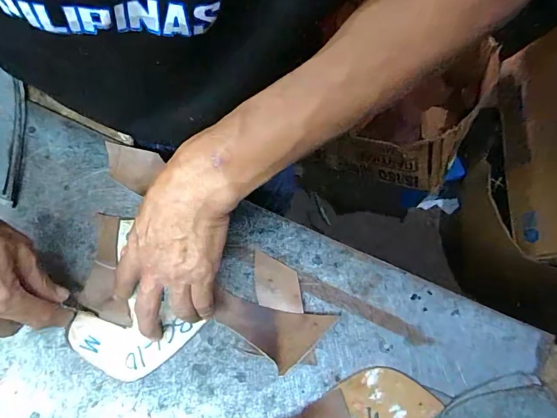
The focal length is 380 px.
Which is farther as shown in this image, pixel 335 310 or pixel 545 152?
pixel 545 152

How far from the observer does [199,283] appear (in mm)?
290

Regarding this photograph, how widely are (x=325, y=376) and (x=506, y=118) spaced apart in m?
1.275

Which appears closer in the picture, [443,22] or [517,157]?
[443,22]

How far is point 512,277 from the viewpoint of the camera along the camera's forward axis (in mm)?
1281

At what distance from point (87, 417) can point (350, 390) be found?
9.34 inches

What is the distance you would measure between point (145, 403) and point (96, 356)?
0.062 meters

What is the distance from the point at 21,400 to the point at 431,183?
1174 mm

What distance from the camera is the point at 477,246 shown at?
4.576 feet

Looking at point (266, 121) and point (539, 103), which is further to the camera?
point (539, 103)

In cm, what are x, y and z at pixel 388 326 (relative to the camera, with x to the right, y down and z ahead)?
(10.5, 11.5, 37.6)

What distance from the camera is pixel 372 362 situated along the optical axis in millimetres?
359

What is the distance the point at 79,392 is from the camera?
0.319m

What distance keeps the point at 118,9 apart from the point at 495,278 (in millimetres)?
1402

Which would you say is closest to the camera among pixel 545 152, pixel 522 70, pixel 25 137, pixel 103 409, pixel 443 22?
pixel 443 22

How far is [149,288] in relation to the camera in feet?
0.973

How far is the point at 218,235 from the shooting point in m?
0.286

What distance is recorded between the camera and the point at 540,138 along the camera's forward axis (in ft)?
3.984

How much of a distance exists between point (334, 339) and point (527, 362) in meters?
0.179

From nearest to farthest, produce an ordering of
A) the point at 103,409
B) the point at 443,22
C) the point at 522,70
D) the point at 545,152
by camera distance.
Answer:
1. the point at 443,22
2. the point at 103,409
3. the point at 545,152
4. the point at 522,70

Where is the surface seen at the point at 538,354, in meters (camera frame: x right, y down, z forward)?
(0.243, 0.139, 0.379)

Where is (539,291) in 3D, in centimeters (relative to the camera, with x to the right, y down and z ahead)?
(76.9, 25.2, 121.0)

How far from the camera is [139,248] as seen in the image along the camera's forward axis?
0.291 meters
